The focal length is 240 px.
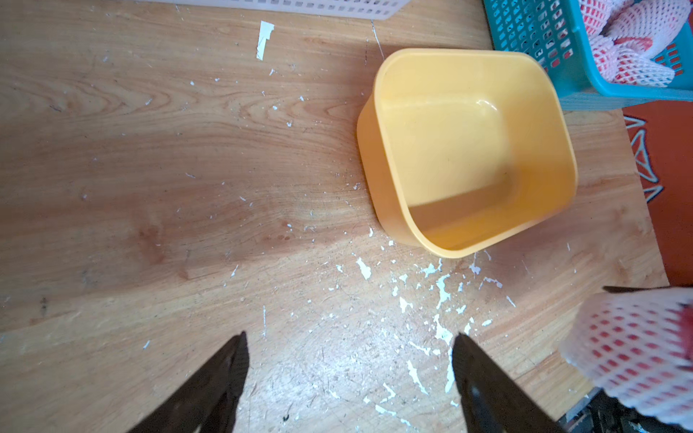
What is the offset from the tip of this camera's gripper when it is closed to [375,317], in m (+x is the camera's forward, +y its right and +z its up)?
(0.130, 0.023, -0.044)

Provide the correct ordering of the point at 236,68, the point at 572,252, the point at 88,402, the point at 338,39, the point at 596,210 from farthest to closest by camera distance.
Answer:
the point at 596,210
the point at 572,252
the point at 338,39
the point at 236,68
the point at 88,402

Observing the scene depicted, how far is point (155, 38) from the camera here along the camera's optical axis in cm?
18.6

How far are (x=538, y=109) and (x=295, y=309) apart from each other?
1.107 ft

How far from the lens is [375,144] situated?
0.626 ft

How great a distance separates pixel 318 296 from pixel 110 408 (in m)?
0.142

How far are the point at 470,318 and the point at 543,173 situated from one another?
0.185m

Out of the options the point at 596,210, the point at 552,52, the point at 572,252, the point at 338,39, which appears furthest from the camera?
the point at 596,210

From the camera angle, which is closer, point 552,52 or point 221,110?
point 221,110

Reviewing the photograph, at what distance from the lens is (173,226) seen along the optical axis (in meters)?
0.175

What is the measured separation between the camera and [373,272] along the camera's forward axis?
0.756 ft

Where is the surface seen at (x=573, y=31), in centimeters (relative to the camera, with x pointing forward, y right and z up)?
(24.0, 22.2, 16.6)

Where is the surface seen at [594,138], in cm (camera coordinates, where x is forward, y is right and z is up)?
(42.9, 43.3, 11.8)

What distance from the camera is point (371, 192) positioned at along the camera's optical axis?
22.7 cm

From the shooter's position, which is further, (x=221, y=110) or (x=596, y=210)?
(x=596, y=210)

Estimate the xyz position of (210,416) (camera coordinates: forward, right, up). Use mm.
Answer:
(79, -45, -63)

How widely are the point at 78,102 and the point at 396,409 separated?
0.333 metres

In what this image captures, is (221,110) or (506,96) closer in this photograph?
(221,110)

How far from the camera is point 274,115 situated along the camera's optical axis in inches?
8.43

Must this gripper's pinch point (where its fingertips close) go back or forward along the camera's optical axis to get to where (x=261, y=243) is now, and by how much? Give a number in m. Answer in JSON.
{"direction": "forward", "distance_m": 0.101}

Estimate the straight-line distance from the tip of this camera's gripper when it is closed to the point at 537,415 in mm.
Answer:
58

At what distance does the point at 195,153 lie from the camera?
0.612 ft

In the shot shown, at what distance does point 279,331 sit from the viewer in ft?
0.632

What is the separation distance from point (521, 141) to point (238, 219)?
34.1 cm

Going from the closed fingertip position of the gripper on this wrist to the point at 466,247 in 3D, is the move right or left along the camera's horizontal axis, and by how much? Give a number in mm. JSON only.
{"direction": "right", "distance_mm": 92}

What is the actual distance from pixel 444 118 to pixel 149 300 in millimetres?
320

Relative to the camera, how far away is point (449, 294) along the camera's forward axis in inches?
10.25
